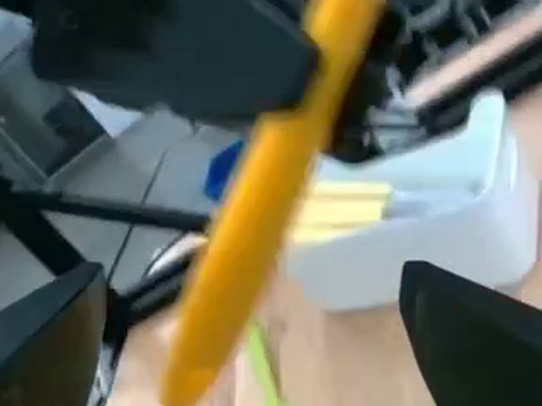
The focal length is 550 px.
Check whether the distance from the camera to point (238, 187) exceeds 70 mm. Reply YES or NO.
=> YES.
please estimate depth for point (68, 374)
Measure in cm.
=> Approximately 8.1 cm.
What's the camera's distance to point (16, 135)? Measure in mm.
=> Approximately 4406 mm.
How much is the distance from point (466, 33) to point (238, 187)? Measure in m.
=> Approximately 2.265 m.
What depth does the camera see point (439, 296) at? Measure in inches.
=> Approximately 3.8 in.
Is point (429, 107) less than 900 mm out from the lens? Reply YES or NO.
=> YES.
